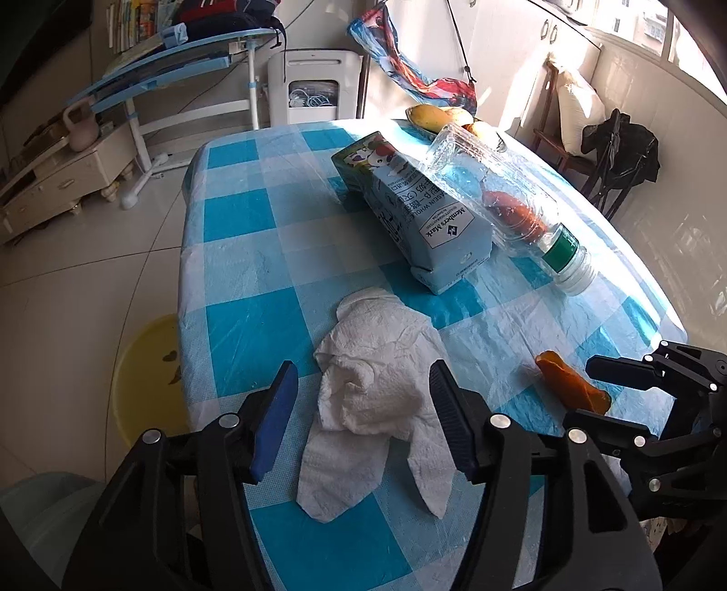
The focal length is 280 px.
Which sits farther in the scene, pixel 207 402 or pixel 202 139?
pixel 202 139

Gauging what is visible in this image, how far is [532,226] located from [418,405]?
140 mm

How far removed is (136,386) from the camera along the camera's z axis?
0.295 metres

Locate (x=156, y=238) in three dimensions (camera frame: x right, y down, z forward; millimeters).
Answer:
(-700, -190, 750)

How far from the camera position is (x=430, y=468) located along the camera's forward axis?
0.110m

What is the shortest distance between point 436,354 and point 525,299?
91 mm

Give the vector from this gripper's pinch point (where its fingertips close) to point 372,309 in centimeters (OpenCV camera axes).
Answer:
(0.6, -2.7, 2.4)

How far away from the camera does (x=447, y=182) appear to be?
17.7 centimetres

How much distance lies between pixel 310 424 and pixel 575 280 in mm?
204

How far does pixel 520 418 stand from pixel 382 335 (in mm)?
94

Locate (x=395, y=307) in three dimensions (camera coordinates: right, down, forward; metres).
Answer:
(0.019, 0.007, 0.158)

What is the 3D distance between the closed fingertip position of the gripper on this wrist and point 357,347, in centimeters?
1.2

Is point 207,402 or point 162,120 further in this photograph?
point 162,120

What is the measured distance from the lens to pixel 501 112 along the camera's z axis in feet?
3.350

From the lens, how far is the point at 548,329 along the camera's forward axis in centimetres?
16.7

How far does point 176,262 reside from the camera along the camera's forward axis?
70.2 cm

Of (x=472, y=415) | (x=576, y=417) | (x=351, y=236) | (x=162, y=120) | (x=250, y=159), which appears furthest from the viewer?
(x=162, y=120)

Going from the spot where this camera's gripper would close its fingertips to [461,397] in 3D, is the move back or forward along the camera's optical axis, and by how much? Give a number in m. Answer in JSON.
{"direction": "back", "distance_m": 0.043}

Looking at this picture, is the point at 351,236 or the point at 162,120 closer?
the point at 351,236

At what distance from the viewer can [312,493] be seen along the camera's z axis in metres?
0.099

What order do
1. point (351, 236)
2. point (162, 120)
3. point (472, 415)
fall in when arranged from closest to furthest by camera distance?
point (472, 415) → point (351, 236) → point (162, 120)

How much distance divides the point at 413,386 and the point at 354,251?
99 millimetres

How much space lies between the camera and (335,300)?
0.536 feet

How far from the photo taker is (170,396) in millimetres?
384

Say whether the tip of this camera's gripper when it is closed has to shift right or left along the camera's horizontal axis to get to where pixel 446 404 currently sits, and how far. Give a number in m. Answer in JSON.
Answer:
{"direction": "right", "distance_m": 0.031}

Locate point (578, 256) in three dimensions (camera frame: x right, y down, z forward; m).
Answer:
(0.161, -0.028, 0.161)

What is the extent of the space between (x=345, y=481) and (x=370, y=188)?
0.167 metres
